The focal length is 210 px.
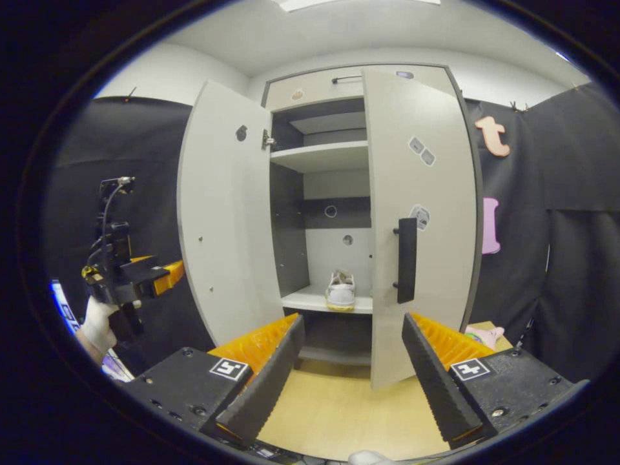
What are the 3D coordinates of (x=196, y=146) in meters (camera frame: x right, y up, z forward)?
(-0.210, 0.168, 0.297)

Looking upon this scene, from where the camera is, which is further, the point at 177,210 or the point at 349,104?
the point at 349,104

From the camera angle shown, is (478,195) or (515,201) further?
(515,201)

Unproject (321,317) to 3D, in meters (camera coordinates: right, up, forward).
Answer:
(0.034, -0.391, 0.777)

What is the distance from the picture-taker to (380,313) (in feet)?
1.110

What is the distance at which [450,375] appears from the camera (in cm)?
5.5

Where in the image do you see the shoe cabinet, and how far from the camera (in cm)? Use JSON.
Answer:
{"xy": [322, 81], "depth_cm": 43.2}

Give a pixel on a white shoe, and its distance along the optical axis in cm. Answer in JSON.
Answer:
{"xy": [340, 289], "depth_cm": 48.9}

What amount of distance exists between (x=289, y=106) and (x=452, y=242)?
0.565m

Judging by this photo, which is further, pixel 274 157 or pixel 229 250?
pixel 274 157

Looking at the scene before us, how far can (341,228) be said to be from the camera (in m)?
0.742

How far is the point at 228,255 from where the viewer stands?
398mm

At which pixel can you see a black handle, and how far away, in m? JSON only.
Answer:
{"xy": [406, 260], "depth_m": 0.296}

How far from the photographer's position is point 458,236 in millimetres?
336

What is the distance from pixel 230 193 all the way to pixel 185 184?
11.4 centimetres

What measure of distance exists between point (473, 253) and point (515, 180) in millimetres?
828

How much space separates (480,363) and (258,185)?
0.520 metres

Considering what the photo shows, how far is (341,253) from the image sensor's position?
2.468 feet

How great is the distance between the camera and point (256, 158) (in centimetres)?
46.5

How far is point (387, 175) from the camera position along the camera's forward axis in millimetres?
315

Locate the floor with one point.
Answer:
[335, 413]
